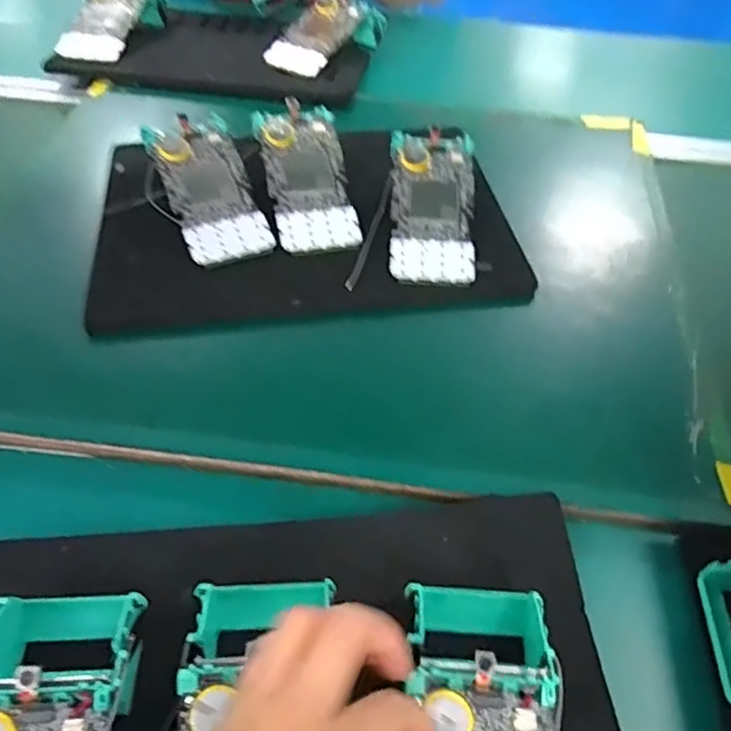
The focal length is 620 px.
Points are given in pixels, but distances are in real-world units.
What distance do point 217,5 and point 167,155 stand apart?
583mm

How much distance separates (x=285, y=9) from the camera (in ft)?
2.857

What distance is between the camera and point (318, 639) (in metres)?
0.234

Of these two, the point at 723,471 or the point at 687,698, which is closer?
the point at 687,698

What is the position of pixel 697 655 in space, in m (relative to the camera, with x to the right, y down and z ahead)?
(0.184, 0.161, 0.334)

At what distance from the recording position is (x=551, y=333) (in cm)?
48.4

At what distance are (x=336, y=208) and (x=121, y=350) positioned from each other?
0.688ft

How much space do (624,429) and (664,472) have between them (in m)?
0.040

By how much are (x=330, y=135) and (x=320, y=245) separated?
0.387 ft

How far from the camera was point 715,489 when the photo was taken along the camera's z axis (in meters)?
0.388

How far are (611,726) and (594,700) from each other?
0.014 metres

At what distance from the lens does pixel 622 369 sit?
1.498 ft

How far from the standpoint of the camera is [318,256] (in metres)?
0.513

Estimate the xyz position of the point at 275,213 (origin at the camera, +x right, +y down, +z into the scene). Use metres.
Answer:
(-0.074, -0.127, 0.530)

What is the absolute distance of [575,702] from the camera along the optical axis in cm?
31.7

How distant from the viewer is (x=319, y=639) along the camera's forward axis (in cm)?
23.4

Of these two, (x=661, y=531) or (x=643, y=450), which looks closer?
(x=661, y=531)

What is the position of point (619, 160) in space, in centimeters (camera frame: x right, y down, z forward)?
(26.4, -21.2, 65.2)

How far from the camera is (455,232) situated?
20.25 inches

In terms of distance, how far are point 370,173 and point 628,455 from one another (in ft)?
1.172

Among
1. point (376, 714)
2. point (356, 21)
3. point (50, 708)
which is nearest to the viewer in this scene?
point (376, 714)

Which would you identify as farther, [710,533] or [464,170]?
[464,170]

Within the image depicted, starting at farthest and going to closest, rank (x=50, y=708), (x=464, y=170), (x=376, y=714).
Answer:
1. (x=464, y=170)
2. (x=50, y=708)
3. (x=376, y=714)
